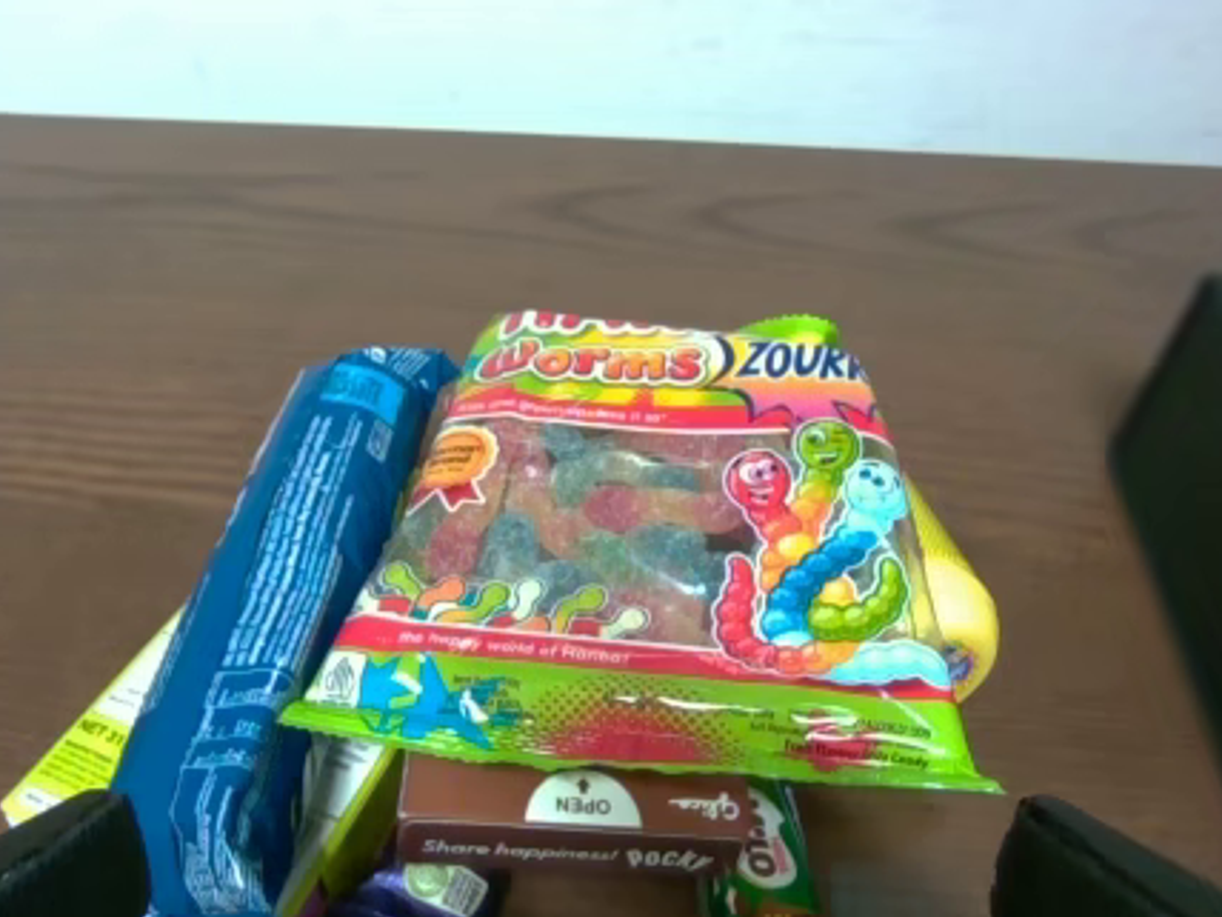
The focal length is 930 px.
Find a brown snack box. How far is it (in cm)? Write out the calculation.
Pixel: (489, 815)
Opposite edges: (401, 808), (749, 830)
Span in the image = sqrt((749 - 401)**2 + (830 - 808)**2) = 349 px
Actual span ~ 7.3 cm
Depth = focal length * actual span / span in the image = 930 * 7.3 / 349 = 19.5 cm
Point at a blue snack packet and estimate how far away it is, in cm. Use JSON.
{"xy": [209, 767], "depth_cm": 18.2}
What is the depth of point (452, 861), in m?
0.20
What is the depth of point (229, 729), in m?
0.19
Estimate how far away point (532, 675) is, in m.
0.20
